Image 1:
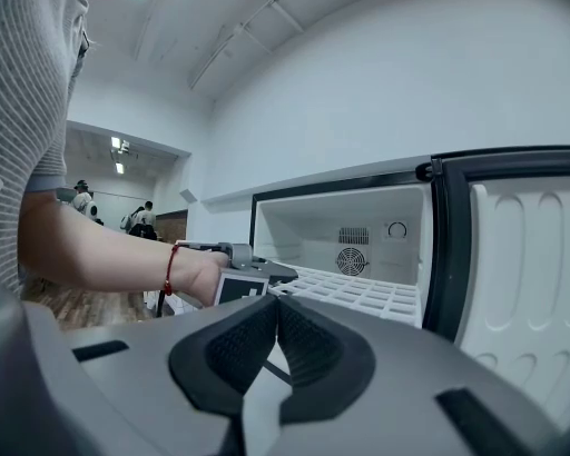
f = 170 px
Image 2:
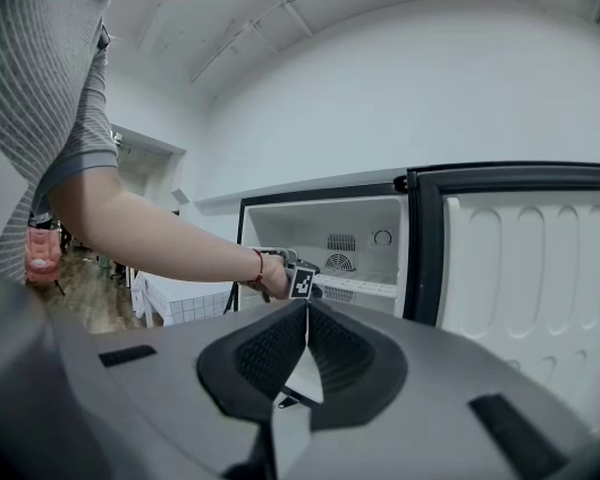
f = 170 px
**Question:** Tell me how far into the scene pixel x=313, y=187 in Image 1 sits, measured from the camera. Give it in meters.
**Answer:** 0.33 metres.

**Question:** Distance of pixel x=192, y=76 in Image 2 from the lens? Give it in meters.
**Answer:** 1.46 metres.

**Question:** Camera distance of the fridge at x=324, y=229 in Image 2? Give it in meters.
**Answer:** 0.53 metres.

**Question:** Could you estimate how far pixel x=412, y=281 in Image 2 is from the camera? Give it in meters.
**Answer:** 0.19 metres.

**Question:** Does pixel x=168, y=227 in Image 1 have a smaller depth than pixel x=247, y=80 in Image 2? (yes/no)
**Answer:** No.

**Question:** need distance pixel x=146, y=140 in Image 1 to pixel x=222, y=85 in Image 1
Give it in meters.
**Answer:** 1.29 metres.

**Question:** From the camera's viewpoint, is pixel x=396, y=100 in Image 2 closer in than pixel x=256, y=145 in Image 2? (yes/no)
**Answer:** Yes.

